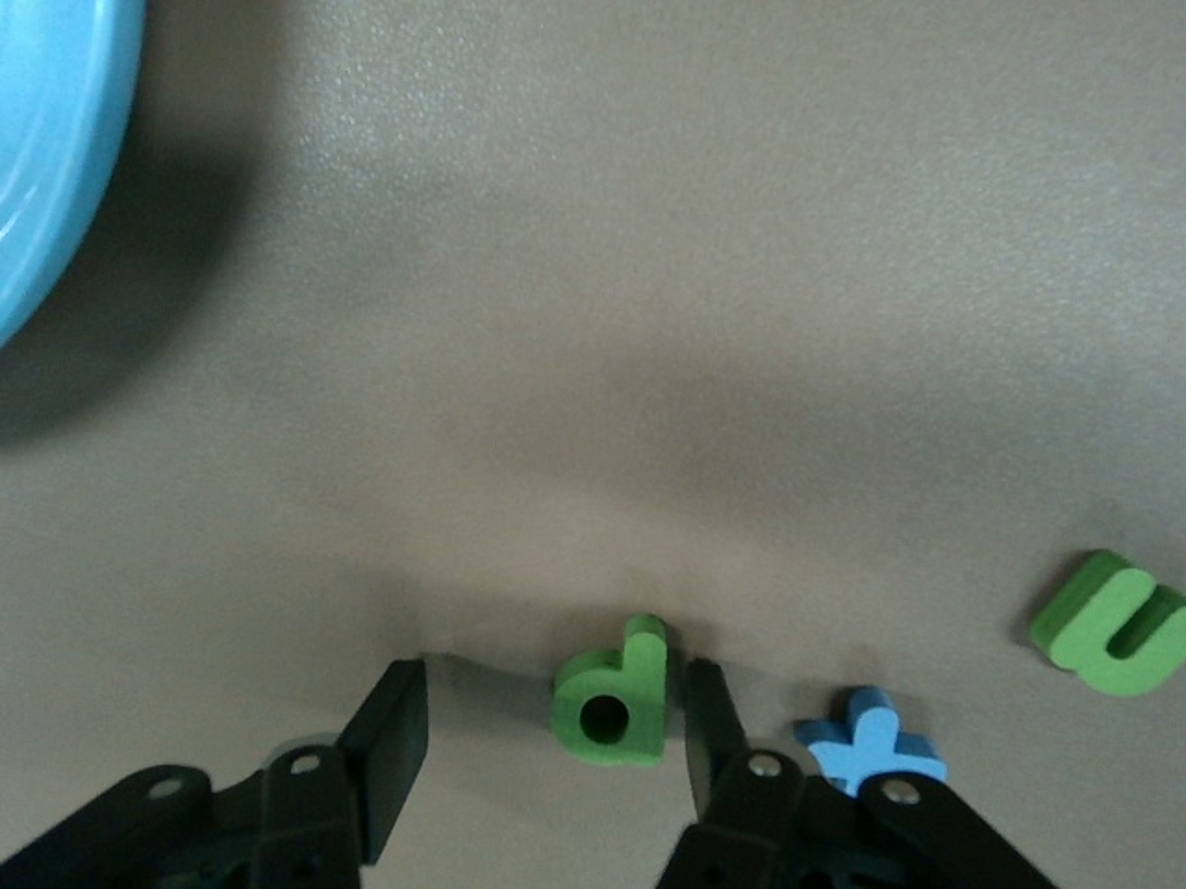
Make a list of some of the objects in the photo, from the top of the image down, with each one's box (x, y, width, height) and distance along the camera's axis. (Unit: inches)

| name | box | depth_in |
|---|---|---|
| blue plate | [0, 0, 145, 346] | 4.0 |
| blue foam piece | [793, 687, 154, 109] | 5.8 |

